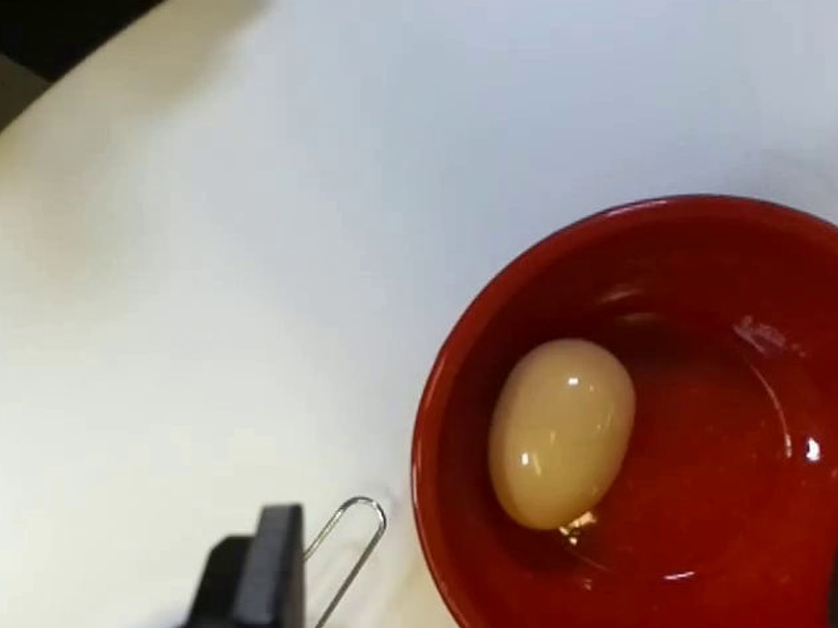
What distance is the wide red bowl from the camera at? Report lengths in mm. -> about 336 millimeters
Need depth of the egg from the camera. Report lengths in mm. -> about 321 millimeters
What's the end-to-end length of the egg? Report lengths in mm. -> about 67 millimeters
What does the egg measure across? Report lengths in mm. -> about 48 millimeters
